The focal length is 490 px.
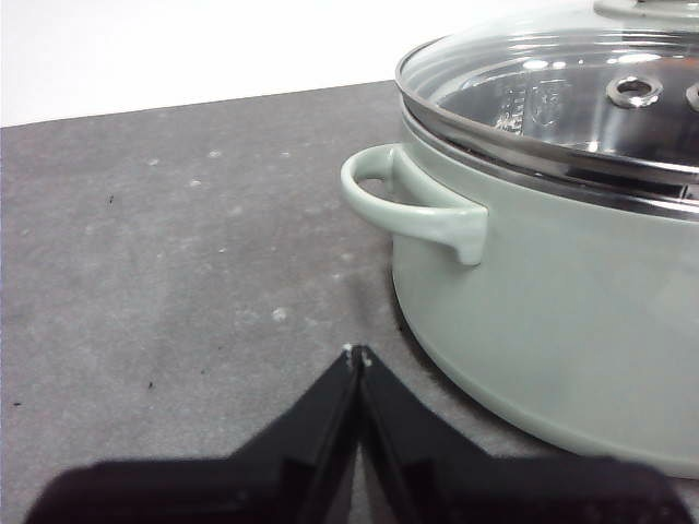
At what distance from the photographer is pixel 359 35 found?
2.302ft

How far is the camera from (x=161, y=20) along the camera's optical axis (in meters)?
0.638

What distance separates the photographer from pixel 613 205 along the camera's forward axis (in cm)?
15.1

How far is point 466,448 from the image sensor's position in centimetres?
8.2

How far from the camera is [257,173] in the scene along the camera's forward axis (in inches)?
19.90

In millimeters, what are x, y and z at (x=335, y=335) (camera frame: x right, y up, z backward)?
(-13, -45, -306)

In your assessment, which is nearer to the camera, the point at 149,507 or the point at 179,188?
the point at 149,507

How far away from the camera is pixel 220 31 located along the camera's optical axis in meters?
0.660

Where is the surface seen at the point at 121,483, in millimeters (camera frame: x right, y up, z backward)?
(-26, -24, -54)

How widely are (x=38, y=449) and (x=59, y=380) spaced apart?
0.047 metres

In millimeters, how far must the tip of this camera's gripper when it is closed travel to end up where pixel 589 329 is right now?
92

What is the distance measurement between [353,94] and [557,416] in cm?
58.1

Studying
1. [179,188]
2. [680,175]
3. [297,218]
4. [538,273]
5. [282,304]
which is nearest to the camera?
[680,175]

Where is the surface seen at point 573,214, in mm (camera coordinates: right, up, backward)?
(69, 15, -159)

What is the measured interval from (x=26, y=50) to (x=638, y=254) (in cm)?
73.8

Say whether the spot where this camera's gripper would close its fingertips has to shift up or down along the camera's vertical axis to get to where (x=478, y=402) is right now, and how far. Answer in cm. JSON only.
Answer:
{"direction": "down", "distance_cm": 3.9}

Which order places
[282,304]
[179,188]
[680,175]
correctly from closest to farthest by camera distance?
[680,175]
[282,304]
[179,188]

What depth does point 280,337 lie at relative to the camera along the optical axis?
0.308 m

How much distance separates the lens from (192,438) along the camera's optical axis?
0.254 meters

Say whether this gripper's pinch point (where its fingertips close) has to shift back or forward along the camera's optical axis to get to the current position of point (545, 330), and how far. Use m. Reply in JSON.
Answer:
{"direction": "forward", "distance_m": 0.054}

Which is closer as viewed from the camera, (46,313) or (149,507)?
(149,507)

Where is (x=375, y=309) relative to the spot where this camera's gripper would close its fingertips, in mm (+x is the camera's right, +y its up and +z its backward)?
(12, -4, -191)

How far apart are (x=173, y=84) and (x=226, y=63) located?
79 millimetres

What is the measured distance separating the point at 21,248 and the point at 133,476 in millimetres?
440

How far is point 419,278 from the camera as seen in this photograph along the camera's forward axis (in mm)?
239

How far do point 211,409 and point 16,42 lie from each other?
1.992 feet

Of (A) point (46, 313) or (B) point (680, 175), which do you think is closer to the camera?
(B) point (680, 175)
